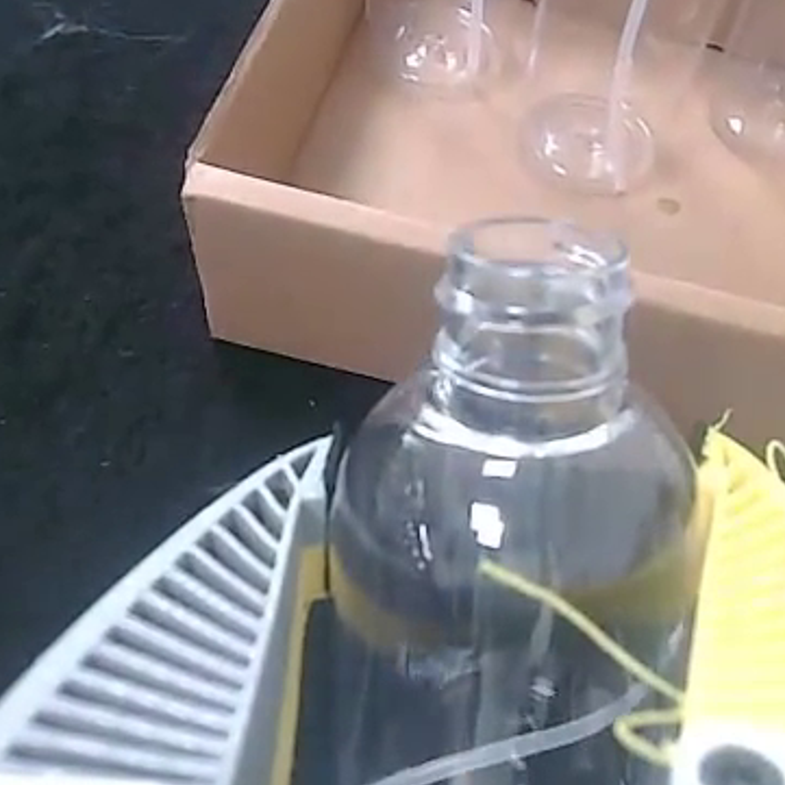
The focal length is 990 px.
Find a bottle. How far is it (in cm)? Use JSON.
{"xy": [520, 457], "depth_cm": 10.6}
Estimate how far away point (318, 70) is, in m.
0.270
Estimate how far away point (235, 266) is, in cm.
20.4
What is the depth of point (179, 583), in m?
0.098
